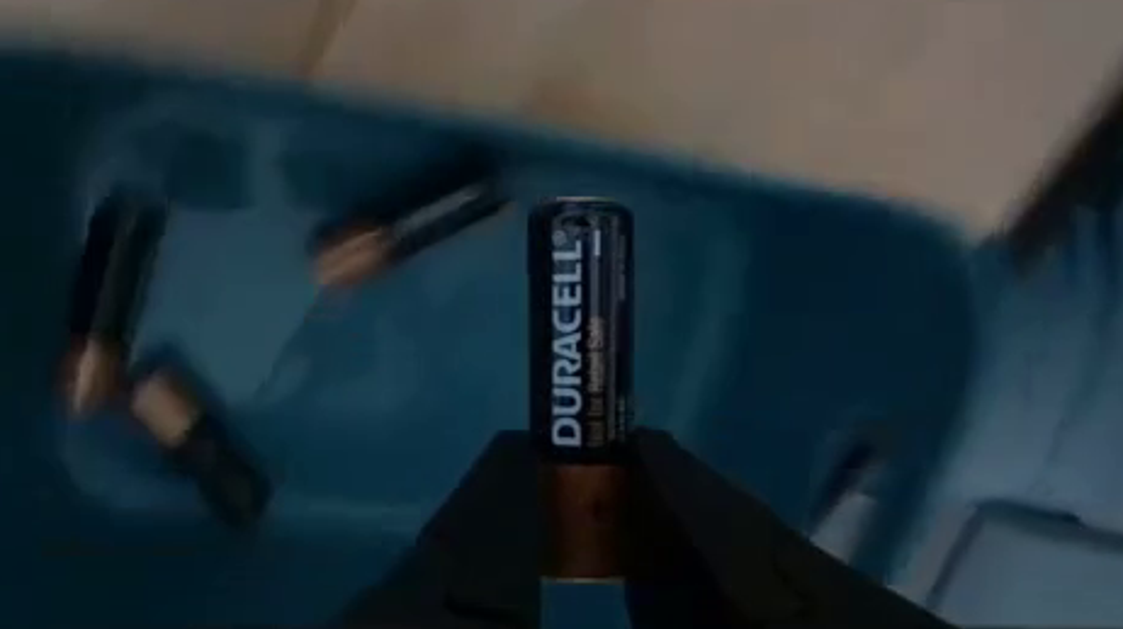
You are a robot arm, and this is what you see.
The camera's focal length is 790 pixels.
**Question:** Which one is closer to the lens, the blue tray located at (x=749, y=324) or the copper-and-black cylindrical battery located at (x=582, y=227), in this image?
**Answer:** the copper-and-black cylindrical battery

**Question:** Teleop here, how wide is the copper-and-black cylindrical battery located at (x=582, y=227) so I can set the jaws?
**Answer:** about 0.5 inches

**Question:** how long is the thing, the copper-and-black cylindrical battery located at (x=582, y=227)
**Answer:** about 1.8 inches

